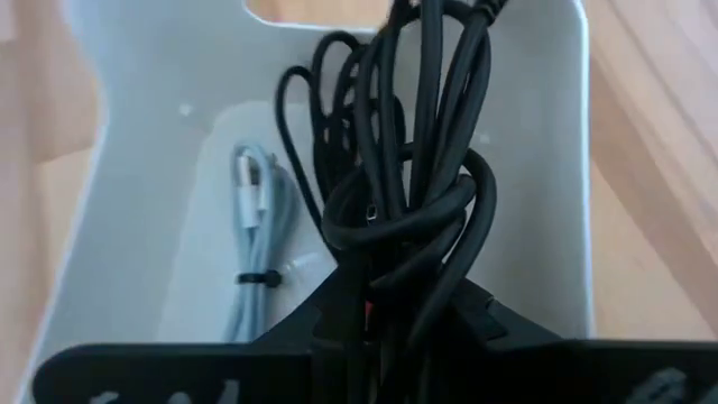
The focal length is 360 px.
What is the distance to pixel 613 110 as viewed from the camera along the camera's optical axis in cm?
17.2

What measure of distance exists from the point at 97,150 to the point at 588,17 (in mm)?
228

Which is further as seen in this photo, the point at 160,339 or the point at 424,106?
the point at 160,339

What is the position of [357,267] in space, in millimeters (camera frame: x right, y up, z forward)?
(0, -16, 91)

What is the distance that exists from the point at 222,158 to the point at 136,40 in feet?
0.193

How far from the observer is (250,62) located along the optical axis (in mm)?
162

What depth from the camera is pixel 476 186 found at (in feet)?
0.284

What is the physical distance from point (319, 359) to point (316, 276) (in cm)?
11.6

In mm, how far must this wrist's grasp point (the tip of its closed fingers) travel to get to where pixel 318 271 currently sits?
54

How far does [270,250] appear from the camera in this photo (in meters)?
0.155

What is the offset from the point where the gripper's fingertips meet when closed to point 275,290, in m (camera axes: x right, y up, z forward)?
(-0.045, -0.018, 0.045)

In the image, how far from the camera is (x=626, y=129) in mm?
169

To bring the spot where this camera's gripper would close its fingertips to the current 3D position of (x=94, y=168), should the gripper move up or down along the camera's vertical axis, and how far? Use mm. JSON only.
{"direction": "up", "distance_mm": 30}

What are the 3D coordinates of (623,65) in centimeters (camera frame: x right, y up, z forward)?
(13.1, 6.8, 17.7)

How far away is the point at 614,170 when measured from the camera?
6.48 inches

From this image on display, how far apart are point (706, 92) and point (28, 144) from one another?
33.2cm

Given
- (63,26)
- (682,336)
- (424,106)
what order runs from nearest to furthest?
1. (424,106)
2. (682,336)
3. (63,26)

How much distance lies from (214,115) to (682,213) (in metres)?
0.217

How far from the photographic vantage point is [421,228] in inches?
3.17

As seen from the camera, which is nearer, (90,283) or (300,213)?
(90,283)

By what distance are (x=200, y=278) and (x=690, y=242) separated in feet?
0.699

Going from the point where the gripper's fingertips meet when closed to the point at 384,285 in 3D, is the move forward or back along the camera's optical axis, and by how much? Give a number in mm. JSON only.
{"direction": "back", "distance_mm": 27}

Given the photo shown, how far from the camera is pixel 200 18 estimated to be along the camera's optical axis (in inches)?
5.39

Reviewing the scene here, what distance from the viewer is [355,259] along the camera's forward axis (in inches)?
3.75

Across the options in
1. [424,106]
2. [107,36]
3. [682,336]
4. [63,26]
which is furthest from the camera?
[63,26]

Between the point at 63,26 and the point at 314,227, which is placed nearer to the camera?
the point at 314,227

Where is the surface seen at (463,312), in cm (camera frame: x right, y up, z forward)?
(2.1, -2.1, 7.0)
